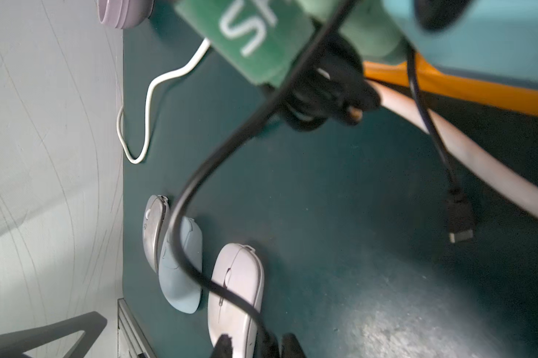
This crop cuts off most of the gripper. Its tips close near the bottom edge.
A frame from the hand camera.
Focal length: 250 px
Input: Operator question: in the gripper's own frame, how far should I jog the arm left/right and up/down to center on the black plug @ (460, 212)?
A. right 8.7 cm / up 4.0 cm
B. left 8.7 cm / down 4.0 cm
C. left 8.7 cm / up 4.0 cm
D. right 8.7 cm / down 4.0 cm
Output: A
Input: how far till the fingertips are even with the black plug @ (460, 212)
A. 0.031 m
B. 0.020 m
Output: A
